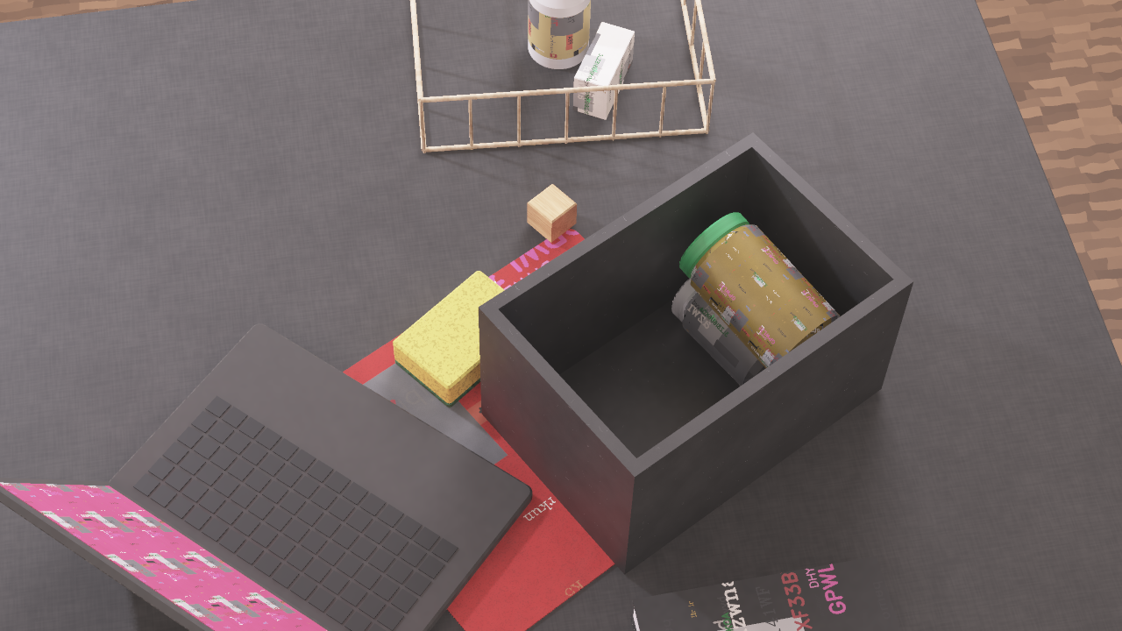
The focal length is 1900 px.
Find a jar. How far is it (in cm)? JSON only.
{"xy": [755, 288], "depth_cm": 160.0}
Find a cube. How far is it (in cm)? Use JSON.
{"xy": [551, 213], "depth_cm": 177.8}
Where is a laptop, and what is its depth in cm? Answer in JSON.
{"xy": [286, 504], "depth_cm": 162.6}
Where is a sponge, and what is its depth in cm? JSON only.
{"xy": [447, 342], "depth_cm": 169.4}
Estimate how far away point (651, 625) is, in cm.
155.1
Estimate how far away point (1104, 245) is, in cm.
279.9
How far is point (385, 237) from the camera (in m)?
1.80
